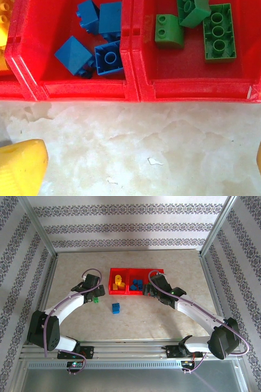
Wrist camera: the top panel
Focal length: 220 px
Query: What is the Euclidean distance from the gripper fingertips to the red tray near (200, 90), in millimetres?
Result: 124 mm
